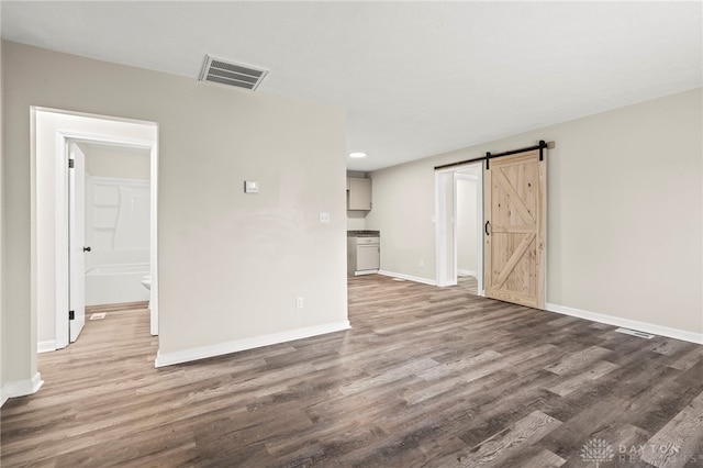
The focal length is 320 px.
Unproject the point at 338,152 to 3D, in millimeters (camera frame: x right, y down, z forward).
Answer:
(-143, -926, 3602)

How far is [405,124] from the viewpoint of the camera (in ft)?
13.8

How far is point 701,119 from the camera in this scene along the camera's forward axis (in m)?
3.08

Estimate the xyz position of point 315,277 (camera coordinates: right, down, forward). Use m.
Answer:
(-0.39, 0.48, 3.49)

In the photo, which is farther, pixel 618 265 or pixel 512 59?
pixel 618 265

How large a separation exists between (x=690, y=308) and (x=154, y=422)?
4.79 m

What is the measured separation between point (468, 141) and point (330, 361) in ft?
13.2

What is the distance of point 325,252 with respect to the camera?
3.54 metres

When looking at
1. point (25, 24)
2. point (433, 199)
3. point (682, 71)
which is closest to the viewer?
point (25, 24)

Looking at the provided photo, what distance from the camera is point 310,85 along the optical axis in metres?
2.97

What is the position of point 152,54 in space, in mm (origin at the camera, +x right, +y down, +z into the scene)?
(-1516, -1366, 2420)

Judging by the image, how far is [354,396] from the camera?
2.22m

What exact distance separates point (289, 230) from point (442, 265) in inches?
148

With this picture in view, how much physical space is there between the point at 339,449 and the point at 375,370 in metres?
0.95

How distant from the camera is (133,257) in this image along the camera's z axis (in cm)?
561

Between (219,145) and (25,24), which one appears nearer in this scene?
(25,24)

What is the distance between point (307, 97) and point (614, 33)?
250cm

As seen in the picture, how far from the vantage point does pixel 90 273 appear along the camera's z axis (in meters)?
4.90

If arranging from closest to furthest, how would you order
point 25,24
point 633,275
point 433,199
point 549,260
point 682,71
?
1. point 25,24
2. point 682,71
3. point 633,275
4. point 549,260
5. point 433,199

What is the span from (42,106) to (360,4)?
7.87 ft

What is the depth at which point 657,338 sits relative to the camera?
10.7 feet

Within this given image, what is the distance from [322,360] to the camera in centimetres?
281

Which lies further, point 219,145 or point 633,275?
point 633,275
